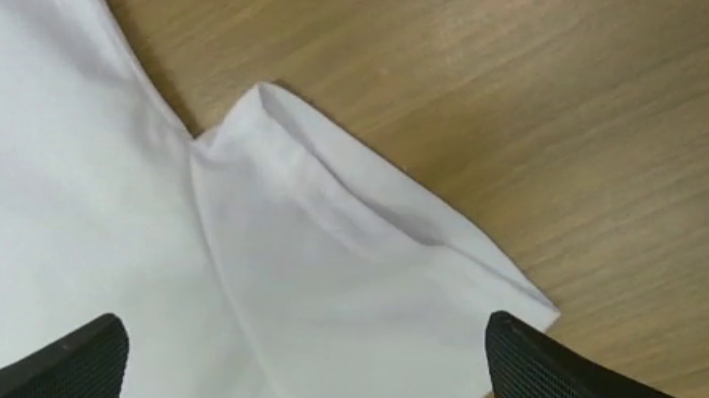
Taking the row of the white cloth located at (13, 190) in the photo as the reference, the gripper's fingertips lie below it.
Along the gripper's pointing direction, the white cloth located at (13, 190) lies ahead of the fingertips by 134 mm.
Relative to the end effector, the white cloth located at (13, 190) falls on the left.
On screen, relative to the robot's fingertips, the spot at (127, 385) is lower.
